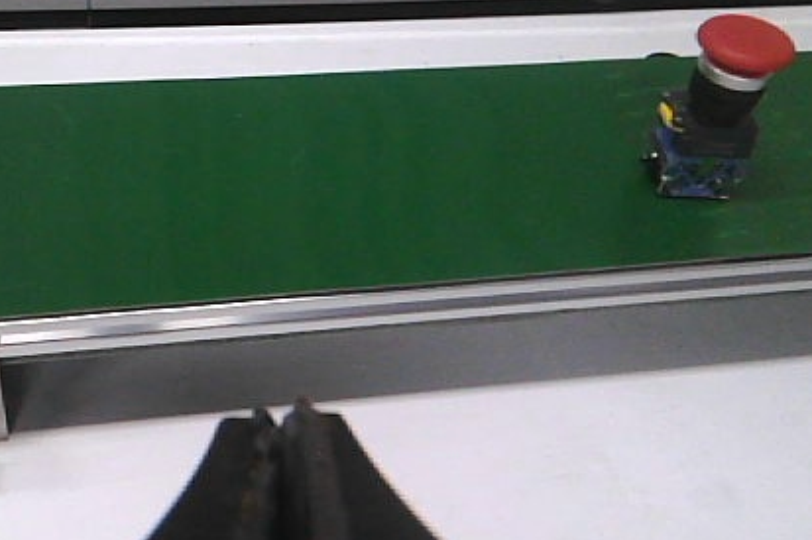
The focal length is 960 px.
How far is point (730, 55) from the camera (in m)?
0.392
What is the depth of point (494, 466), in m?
0.411
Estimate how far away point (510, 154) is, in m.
0.450
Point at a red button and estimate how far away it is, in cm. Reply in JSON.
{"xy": [748, 46], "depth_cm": 39.6}
